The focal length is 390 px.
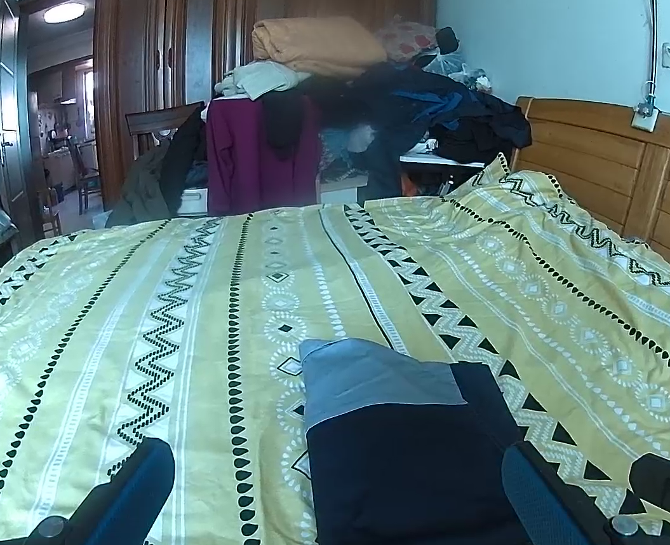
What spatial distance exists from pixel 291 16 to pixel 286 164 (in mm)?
964

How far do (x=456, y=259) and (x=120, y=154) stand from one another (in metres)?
1.807

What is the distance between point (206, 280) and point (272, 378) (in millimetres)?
362

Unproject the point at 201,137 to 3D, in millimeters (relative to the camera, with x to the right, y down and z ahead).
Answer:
(-573, -604, 1570)

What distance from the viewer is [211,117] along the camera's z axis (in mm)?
1482

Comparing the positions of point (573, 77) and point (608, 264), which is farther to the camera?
point (573, 77)

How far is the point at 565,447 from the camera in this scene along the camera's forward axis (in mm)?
400

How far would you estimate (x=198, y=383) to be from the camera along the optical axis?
1.711ft

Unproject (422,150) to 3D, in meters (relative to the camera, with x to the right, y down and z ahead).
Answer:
(0.345, -0.498, 1.498)

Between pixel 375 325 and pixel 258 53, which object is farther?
pixel 258 53

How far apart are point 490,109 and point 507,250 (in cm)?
86.7

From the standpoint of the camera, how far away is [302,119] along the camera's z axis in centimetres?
154.5

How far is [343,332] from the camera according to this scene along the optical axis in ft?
2.178

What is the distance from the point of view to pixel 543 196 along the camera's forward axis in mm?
1114

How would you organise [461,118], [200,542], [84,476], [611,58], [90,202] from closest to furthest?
1. [200,542]
2. [84,476]
3. [611,58]
4. [461,118]
5. [90,202]

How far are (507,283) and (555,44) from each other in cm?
111.7

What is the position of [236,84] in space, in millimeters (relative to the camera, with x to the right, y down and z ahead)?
(-419, -825, 1521)

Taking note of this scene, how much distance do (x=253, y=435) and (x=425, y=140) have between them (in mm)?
1384

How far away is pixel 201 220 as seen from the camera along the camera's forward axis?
1.283 meters

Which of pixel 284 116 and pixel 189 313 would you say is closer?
pixel 189 313

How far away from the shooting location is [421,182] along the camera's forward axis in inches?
61.01

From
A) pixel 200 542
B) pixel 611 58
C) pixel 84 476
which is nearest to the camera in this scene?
pixel 200 542

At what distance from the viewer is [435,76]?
1.602 meters
